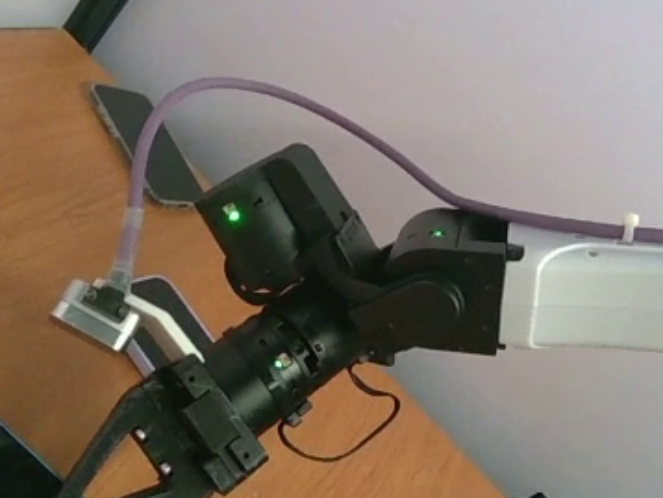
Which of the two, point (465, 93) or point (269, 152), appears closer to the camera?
point (465, 93)

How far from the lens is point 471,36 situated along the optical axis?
2.272 feet

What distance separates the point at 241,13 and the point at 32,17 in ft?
0.675

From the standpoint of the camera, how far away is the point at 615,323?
35.0 centimetres

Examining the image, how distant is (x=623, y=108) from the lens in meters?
0.667

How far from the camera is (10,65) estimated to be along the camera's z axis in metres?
0.653

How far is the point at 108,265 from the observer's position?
56.6 centimetres

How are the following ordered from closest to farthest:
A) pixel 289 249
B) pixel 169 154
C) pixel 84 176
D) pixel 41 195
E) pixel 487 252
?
pixel 487 252
pixel 289 249
pixel 41 195
pixel 84 176
pixel 169 154

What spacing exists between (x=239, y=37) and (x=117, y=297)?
469mm

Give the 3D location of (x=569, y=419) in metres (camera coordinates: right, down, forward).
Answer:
(0.258, 0.185, 0.771)

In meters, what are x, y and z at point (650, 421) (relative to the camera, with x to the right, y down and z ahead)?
(0.336, 0.181, 0.745)

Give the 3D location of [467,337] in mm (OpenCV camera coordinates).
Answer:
(70, 46, 367)

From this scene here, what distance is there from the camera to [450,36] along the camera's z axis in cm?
69.9

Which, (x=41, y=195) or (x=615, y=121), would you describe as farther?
(x=615, y=121)

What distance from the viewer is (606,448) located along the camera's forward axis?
0.769 metres

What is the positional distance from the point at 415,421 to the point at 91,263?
1.186 feet

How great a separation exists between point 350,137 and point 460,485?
1.214 ft

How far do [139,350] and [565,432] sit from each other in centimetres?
48.9

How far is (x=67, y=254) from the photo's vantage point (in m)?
0.545

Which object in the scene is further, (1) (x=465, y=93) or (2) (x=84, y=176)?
(1) (x=465, y=93)

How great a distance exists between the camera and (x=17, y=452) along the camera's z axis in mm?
348

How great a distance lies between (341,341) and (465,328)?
68 millimetres

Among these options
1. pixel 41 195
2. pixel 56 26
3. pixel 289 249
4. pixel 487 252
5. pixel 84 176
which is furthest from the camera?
pixel 56 26
